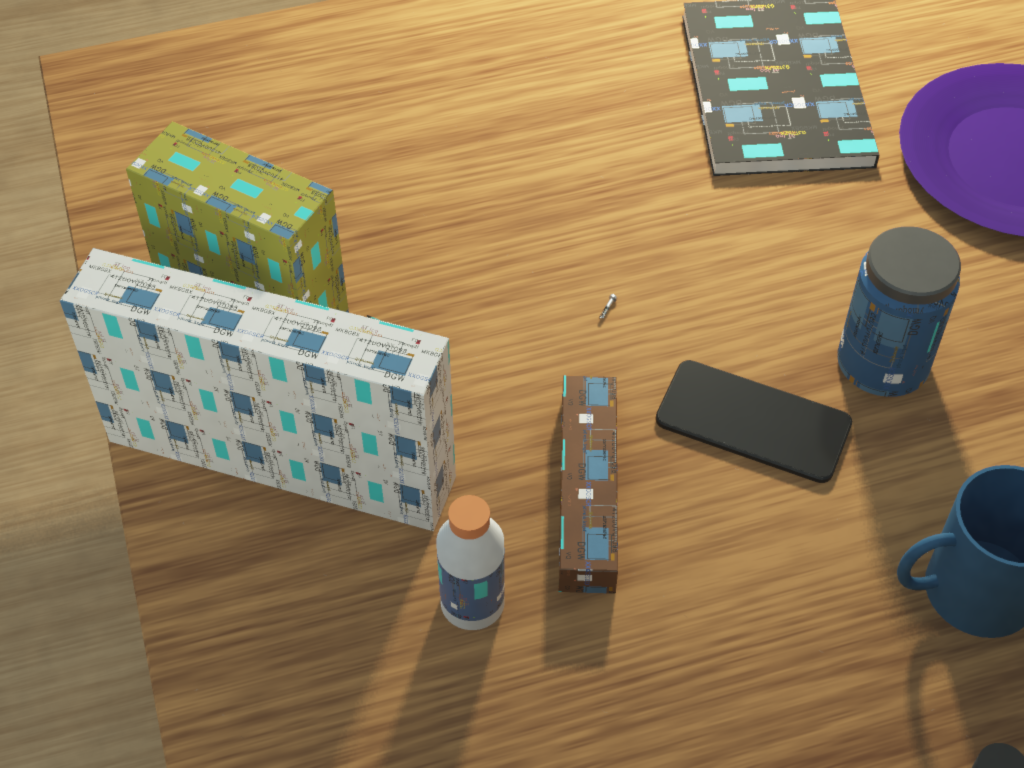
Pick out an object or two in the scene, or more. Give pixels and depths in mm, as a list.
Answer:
- phone (754, 421): 1351 mm
- box (588, 486): 1278 mm

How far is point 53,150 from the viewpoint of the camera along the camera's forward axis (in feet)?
7.87

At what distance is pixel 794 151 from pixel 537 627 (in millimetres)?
563

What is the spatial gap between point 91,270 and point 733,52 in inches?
28.39

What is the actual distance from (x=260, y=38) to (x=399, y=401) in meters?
0.64

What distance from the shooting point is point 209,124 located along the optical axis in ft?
5.17

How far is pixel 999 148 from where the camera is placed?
1551 millimetres

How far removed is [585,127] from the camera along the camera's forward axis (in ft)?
5.16

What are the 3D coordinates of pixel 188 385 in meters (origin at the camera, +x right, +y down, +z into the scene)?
(-0.252, 0.001, 1.235)

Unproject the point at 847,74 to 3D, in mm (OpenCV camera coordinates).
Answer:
(337, -311, 1593)

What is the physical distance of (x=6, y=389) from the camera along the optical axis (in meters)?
2.13

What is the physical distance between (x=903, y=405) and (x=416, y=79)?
0.60 m

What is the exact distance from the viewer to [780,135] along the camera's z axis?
1.54m

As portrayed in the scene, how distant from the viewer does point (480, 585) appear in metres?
1.19

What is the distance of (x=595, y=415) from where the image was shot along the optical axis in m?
1.32

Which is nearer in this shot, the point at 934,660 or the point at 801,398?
the point at 934,660
